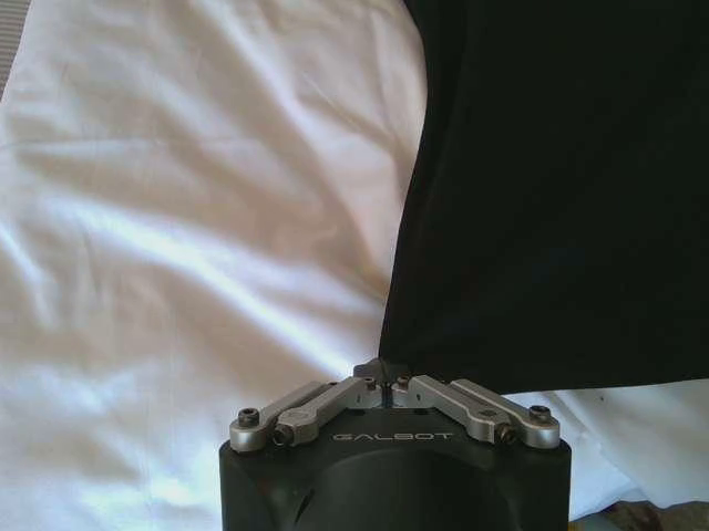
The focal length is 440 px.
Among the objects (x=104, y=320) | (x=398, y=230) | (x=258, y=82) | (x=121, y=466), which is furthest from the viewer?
(x=258, y=82)

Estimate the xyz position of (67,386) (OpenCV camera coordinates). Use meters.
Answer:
(-0.165, 0.066, 0.248)

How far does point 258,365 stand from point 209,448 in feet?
0.17

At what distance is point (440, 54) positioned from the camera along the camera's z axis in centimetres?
34.2

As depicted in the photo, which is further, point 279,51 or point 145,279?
point 279,51

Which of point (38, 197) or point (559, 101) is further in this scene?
point (559, 101)

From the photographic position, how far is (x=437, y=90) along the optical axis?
1.093 ft

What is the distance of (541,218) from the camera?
304 mm

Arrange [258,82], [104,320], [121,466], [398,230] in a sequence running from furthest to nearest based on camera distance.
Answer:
1. [258,82]
2. [398,230]
3. [104,320]
4. [121,466]

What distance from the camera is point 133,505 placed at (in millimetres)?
229

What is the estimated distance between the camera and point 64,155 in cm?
30.1

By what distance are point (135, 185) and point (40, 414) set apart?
152 millimetres

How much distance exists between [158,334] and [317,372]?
98 mm

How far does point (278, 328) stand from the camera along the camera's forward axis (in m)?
0.27

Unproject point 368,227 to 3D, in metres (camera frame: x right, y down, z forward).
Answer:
(0.009, -0.031, 0.308)

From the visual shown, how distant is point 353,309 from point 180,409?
0.12 meters

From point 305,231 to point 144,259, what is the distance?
105 mm

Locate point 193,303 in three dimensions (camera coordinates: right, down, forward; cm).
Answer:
(-10.1, 2.0, 27.1)

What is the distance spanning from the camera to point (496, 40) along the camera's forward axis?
13.34 inches

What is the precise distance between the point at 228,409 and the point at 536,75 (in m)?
0.32

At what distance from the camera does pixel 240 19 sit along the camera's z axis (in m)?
0.37

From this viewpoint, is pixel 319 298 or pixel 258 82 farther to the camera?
pixel 258 82

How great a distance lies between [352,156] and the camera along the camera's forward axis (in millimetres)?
328
